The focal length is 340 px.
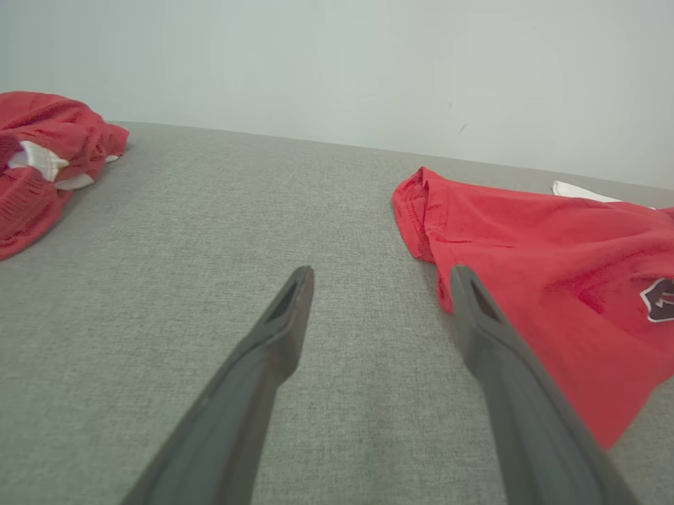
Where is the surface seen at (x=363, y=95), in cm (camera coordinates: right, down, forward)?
(4.5, -25.3, 55.5)

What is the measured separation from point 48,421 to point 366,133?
54.9cm

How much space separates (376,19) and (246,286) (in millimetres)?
475

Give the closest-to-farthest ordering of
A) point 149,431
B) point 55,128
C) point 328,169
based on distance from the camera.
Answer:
1. point 149,431
2. point 55,128
3. point 328,169

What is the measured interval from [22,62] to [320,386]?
0.685 metres

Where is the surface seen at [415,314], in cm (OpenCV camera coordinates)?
(4.7, 3.6, 19.3)

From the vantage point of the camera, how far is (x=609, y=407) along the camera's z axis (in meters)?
0.148

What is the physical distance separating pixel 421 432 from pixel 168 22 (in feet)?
1.991

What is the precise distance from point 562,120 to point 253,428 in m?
0.705

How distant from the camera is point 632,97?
53.6 cm

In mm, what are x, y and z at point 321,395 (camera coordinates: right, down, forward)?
(-7, 67, 159)

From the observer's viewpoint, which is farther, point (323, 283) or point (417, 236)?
point (417, 236)

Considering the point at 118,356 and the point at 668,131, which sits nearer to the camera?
the point at 118,356

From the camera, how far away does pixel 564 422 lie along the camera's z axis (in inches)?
2.13

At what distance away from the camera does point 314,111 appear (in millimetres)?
572

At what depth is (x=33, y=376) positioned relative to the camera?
0.525 ft

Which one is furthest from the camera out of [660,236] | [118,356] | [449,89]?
[449,89]

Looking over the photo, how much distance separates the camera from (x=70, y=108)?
0.931 ft

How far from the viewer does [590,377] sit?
0.155 metres

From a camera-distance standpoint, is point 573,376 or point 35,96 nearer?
point 573,376

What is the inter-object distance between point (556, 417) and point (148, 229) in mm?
250

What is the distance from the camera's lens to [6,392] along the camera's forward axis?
15.4cm

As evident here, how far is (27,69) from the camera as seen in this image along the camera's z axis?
0.543 metres
